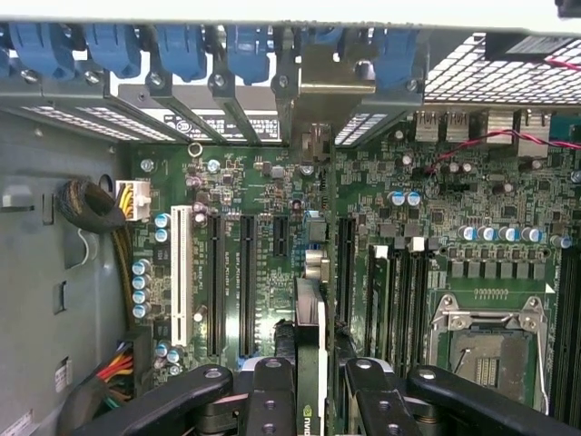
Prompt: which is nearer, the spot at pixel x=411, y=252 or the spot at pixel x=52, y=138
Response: The spot at pixel x=52, y=138

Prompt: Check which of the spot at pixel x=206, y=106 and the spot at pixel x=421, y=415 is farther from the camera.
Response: The spot at pixel x=206, y=106

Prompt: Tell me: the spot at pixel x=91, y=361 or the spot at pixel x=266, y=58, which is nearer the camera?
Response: The spot at pixel x=266, y=58

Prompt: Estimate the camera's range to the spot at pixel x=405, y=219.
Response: 0.225 meters

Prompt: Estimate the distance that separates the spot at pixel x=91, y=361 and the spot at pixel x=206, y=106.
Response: 0.157 meters

